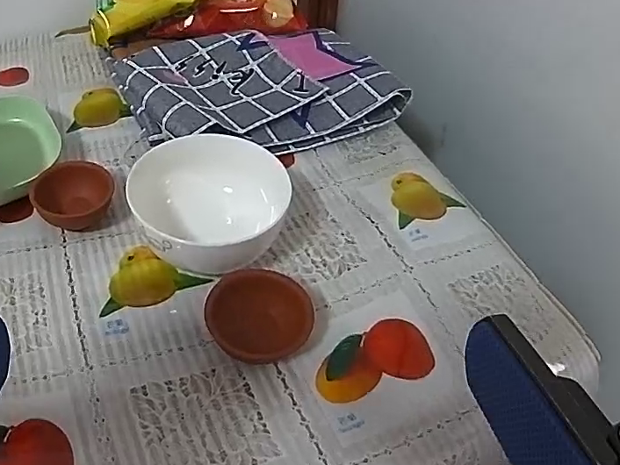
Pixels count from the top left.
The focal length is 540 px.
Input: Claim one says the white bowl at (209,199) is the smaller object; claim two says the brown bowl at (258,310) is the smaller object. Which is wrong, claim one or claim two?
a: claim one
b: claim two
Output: a
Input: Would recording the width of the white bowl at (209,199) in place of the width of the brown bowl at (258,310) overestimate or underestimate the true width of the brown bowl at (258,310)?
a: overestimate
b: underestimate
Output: a
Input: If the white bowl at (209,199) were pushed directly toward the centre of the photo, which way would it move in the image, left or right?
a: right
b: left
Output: a
